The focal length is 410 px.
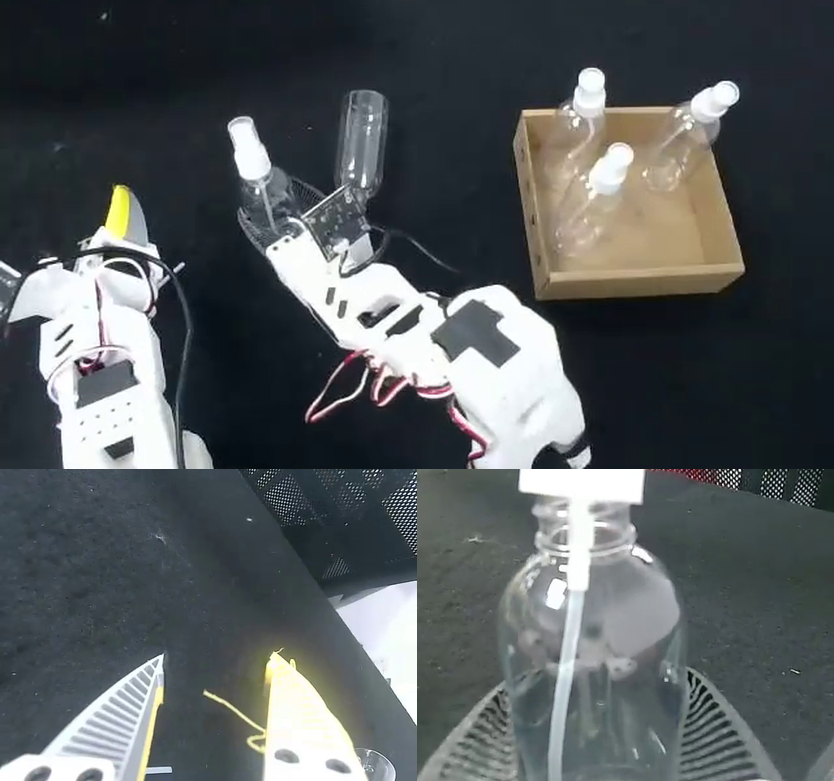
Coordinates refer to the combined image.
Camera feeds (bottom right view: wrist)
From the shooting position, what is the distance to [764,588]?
228mm

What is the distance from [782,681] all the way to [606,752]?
0.090 metres

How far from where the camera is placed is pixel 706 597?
0.223 meters

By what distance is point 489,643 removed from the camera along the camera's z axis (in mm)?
201

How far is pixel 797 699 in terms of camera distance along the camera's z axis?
0.173 metres

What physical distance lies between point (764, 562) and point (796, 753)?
0.126m

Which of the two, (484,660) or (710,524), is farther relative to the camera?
(710,524)

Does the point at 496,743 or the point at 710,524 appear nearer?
the point at 496,743

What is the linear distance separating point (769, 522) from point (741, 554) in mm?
48

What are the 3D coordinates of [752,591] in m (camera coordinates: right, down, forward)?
(0.070, -0.019, 0.226)

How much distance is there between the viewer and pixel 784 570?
0.790ft

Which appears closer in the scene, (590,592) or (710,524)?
(590,592)

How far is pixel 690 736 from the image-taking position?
127 mm

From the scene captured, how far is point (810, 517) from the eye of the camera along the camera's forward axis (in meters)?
0.287

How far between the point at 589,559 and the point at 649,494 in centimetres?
22.6

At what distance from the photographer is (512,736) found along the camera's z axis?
0.420 ft

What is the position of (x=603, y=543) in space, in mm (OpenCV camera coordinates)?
(-6, -22, 109)
